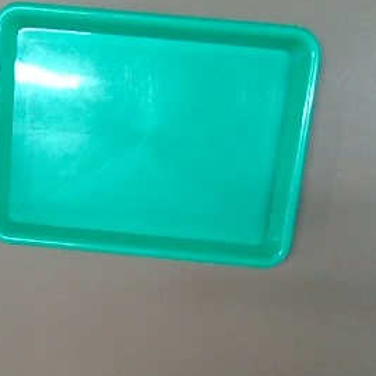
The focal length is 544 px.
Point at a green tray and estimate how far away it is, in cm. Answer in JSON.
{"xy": [148, 131], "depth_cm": 59.4}
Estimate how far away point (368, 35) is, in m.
0.565
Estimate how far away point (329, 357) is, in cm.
64.3
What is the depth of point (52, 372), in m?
0.660
